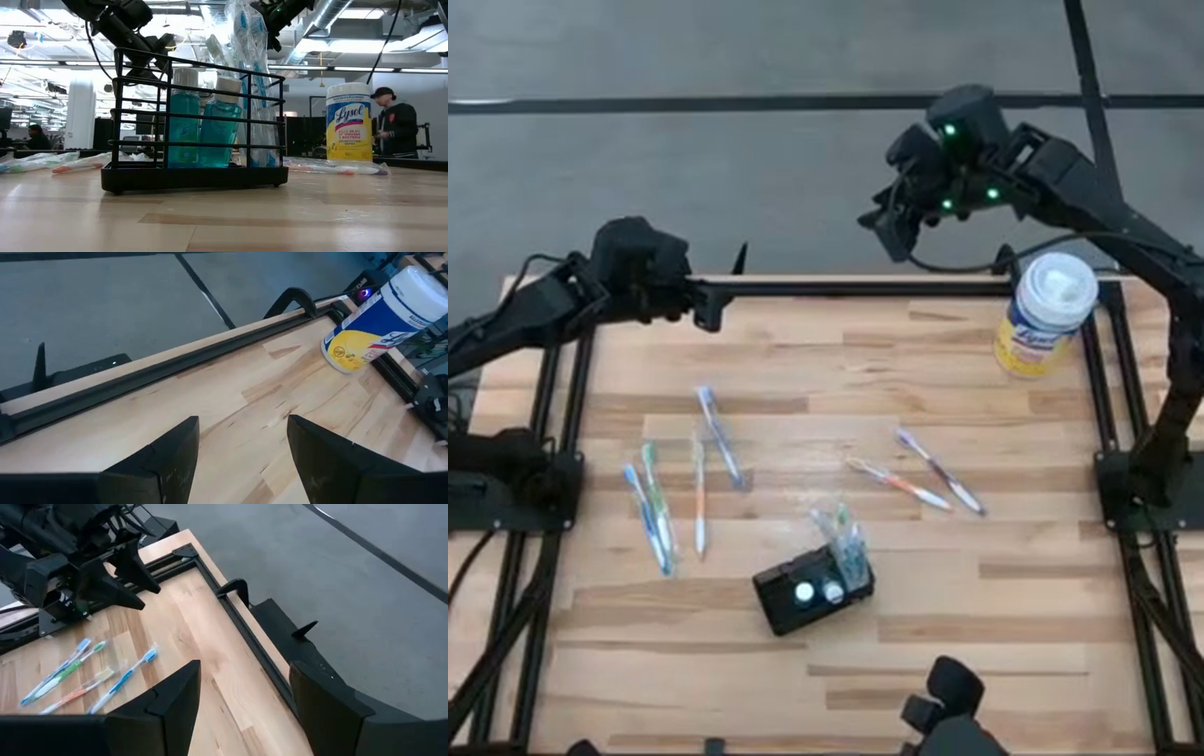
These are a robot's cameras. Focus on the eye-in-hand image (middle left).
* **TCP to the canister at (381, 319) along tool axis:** 33.1 cm
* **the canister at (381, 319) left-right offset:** right by 27.6 cm
